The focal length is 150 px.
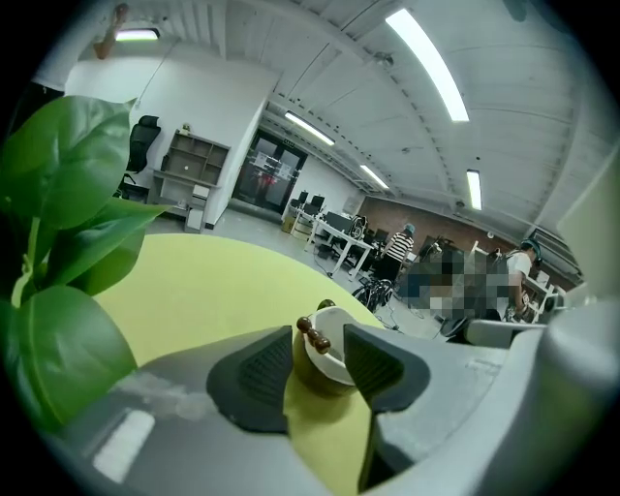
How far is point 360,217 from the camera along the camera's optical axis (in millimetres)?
2244

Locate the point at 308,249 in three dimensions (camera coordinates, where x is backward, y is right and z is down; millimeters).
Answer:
(-3375, -96, -18)

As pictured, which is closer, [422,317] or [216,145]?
[216,145]

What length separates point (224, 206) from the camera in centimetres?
284.3

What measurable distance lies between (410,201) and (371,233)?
154.5 centimetres

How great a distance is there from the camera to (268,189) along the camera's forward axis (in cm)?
414.3

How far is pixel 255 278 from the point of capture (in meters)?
0.312

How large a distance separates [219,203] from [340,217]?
79.49 inches

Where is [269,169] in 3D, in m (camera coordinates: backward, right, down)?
(-3.913, -1.269, -2.409)

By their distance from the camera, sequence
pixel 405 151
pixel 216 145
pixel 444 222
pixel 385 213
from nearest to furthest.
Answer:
pixel 216 145 → pixel 405 151 → pixel 444 222 → pixel 385 213

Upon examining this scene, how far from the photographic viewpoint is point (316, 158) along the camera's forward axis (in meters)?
4.135

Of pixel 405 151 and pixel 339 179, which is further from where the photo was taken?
pixel 339 179

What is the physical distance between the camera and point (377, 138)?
7.635 ft

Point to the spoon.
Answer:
(314, 334)

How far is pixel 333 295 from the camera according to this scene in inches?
14.74

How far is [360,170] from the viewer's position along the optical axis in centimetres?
394.6

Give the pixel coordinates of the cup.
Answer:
(327, 361)

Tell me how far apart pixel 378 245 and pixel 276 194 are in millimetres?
3336

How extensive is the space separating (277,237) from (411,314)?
10.287 ft
